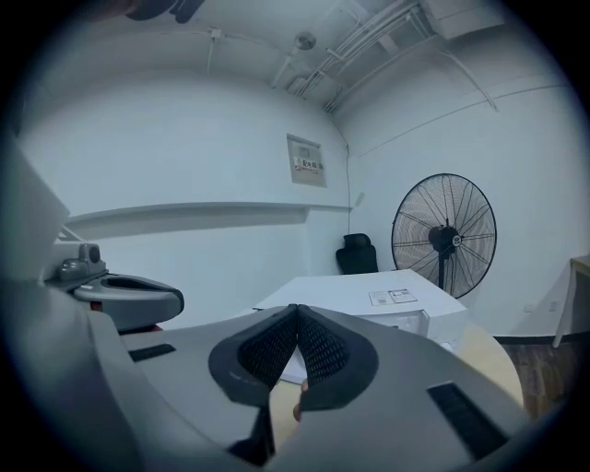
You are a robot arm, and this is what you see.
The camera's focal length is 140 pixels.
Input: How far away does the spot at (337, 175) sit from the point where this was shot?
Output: about 1.531m
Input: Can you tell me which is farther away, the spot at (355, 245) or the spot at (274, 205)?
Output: the spot at (355, 245)
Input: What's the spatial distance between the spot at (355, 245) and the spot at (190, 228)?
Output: about 1.496m
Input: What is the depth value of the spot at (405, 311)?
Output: about 0.197m
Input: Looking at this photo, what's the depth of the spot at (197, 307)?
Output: about 0.829m
